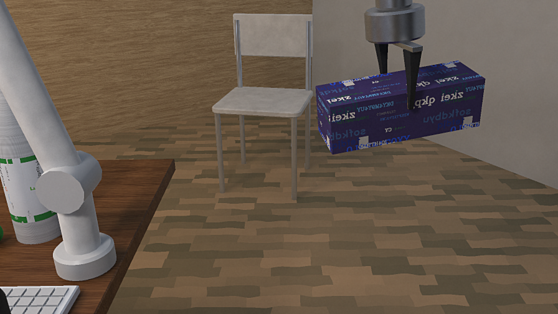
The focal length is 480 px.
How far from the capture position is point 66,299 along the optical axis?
63.4 centimetres

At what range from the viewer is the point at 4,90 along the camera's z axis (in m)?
0.599

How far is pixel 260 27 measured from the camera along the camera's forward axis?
2.518 m

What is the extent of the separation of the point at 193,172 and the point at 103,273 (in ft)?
6.730

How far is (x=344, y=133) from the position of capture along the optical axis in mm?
595

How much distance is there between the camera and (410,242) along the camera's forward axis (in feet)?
6.737

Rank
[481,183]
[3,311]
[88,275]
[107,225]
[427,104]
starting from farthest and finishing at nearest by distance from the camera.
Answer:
[481,183] > [107,225] > [88,275] > [427,104] > [3,311]

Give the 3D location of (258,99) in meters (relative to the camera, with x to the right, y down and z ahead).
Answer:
(-0.102, -0.286, 2.430)

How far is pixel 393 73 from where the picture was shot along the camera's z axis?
25.04 inches

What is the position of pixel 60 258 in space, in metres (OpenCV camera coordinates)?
(-0.309, 0.144, 0.683)

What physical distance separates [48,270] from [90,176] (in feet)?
0.563

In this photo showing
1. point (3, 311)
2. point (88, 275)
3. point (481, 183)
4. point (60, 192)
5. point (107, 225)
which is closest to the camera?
point (3, 311)

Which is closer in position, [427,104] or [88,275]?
[427,104]

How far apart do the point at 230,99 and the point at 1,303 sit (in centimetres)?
204.5

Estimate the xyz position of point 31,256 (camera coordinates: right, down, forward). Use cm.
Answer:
(-38.4, 15.4, 75.0)

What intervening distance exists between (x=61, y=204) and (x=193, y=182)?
198.7 cm

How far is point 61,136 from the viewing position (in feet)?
2.089

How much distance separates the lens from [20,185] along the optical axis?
741mm

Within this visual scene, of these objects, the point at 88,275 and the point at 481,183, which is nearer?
the point at 88,275

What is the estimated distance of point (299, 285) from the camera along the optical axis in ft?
5.905

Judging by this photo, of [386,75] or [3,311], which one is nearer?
[3,311]

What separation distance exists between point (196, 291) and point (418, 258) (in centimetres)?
88.1

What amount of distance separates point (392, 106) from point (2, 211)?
2.381 feet
